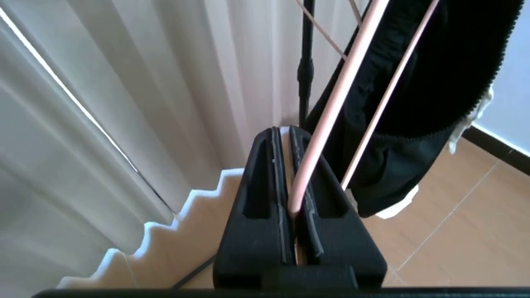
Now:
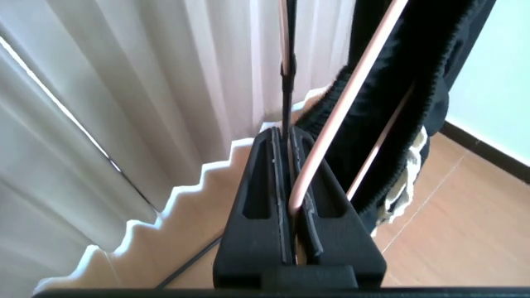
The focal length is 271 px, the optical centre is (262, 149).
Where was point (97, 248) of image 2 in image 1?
[117, 251]
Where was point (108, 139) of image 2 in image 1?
[128, 142]
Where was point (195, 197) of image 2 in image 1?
[211, 201]
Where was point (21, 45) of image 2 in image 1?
[47, 51]
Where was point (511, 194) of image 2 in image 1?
out of view
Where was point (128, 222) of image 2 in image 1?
[146, 223]
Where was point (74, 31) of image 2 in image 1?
[97, 37]
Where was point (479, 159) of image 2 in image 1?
[511, 169]
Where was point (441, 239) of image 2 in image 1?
[468, 254]
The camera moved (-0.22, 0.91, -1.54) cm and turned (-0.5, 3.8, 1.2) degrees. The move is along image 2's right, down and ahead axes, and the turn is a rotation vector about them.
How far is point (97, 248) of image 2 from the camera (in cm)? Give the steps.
Same point in image 1: (117, 251)
Lens distortion: small
Corrected for the turn = (117, 251) rotated by (0.5, -3.8, -1.2) degrees = (96, 256)
Disparity in y = 256 − 248 = 8 px, too small to triangulate
Depth by eye ≈ 111.0 cm
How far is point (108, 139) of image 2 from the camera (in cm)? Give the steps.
Same point in image 1: (128, 142)
Lens distortion: small
Corrected for the turn = (128, 142) rotated by (0.5, -3.8, -1.2) degrees = (105, 142)
Disparity in x = 105 − 108 = -3 px, too small to triangulate
Depth by eye ≈ 81.2 cm
